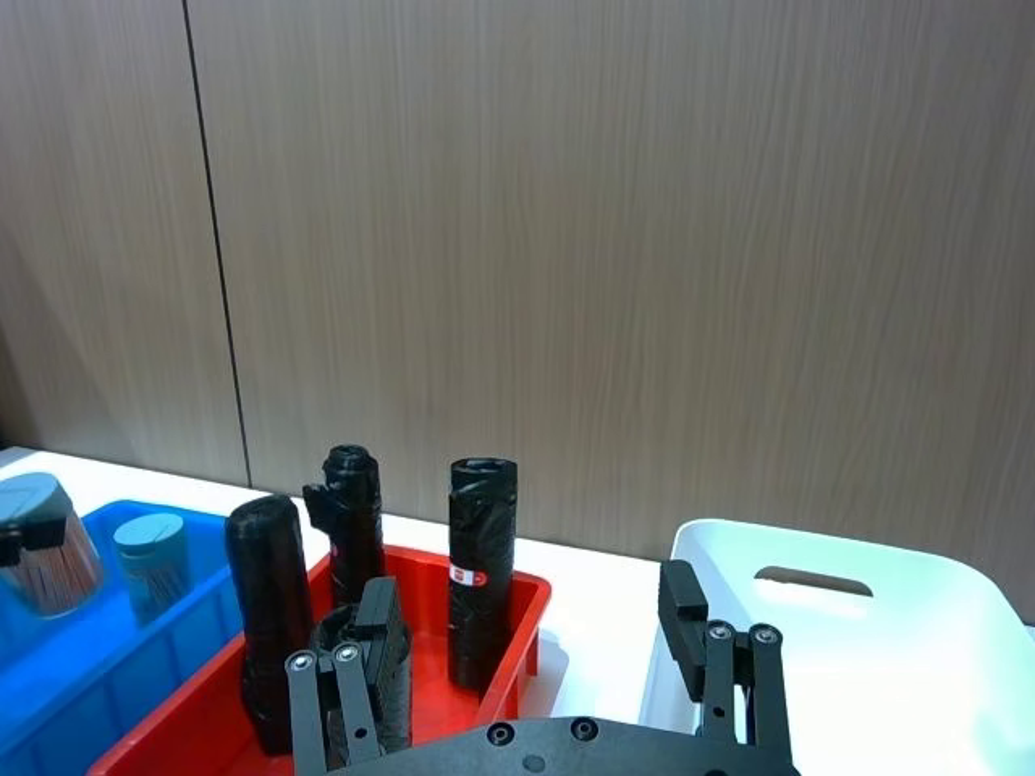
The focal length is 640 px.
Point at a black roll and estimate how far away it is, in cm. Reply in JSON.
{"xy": [482, 497], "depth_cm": 41.3}
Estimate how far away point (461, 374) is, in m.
0.62
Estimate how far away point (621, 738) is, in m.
0.10
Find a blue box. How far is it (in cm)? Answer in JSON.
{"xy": [126, 670], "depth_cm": 38.5}
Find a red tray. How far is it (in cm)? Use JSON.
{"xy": [196, 734], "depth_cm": 36.1}
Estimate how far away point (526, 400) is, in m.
0.60
